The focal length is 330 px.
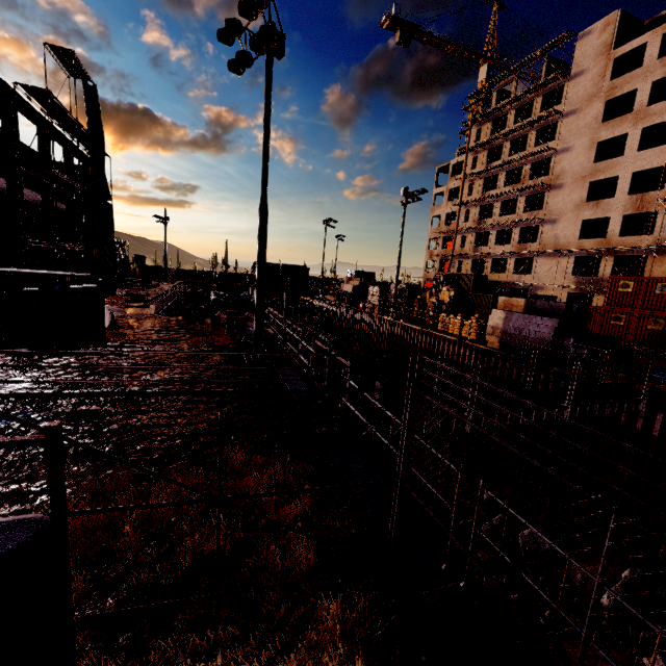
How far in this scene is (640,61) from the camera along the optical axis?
116 feet

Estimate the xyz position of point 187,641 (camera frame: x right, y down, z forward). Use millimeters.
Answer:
(-1357, 2885, 3113)

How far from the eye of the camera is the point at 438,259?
60.2 m

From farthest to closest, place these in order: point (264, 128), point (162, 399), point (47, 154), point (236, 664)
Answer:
point (47, 154) → point (264, 128) → point (162, 399) → point (236, 664)

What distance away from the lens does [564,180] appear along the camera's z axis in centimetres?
3900

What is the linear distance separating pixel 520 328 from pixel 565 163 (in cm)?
3343

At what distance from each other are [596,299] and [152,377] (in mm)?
42449

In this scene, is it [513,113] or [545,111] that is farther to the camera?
[513,113]

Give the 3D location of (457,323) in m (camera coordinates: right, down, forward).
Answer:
(8.50, -0.68, 22.77)

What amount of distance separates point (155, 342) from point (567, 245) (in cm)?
4362

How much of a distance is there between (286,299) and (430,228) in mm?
32097

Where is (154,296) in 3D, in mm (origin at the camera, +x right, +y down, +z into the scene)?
(-18071, -3741, 33719)

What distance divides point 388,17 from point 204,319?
2623 inches

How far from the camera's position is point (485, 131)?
165ft

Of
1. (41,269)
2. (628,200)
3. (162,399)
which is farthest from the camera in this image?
(628,200)

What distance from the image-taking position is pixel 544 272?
135ft

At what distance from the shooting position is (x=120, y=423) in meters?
7.10

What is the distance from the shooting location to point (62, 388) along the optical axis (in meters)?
8.74

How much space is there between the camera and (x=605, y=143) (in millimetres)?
36688

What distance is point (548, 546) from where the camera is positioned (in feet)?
40.8

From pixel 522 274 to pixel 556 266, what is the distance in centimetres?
692

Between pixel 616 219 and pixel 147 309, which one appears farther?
pixel 616 219

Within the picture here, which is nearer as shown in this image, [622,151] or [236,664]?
[236,664]
